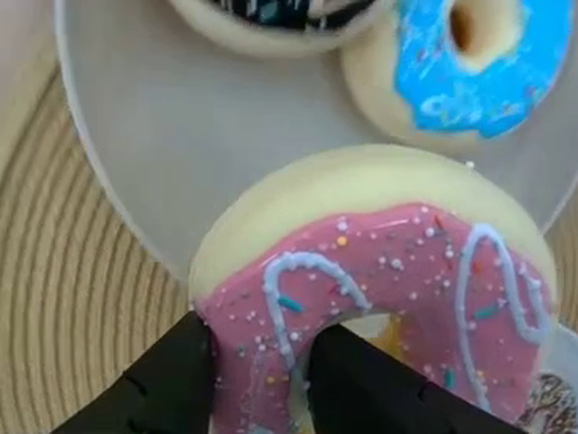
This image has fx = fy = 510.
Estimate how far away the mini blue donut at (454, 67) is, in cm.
17.8
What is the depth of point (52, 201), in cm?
17.1
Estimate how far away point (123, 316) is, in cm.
18.6
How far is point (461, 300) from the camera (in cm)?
9.4
